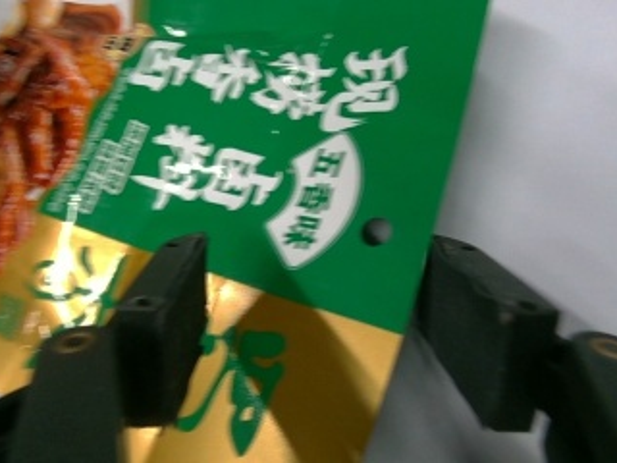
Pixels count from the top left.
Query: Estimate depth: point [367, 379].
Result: Approx. 9.6 centimeters
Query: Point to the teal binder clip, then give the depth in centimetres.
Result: This image doesn't seem to have a teal binder clip in it.
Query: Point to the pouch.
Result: [280, 145]
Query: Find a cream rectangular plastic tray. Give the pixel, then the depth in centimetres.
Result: I can't spot any cream rectangular plastic tray.
